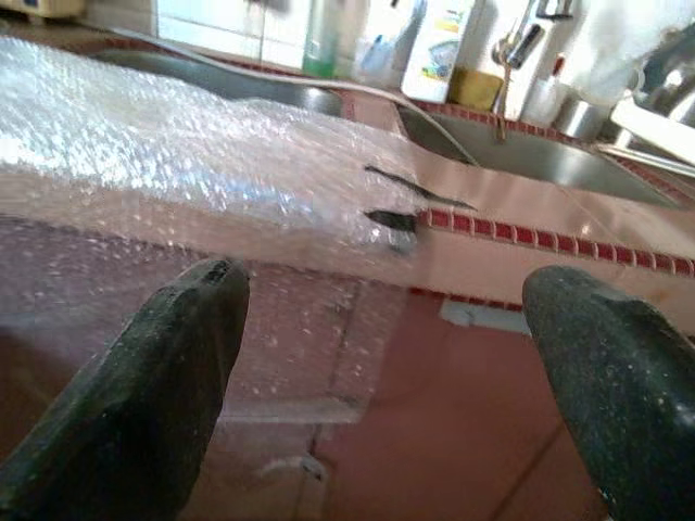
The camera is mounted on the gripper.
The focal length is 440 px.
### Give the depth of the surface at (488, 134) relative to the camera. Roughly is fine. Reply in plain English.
Around 81 cm.

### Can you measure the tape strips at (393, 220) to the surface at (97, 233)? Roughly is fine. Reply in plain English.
25 cm

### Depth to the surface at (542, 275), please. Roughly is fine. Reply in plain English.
10 cm, roughly.

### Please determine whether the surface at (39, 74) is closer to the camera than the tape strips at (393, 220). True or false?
false

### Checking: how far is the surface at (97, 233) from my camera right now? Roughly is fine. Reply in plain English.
Looks like 36 cm.

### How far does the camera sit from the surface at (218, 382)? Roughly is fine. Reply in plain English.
I'd estimate 8 cm.

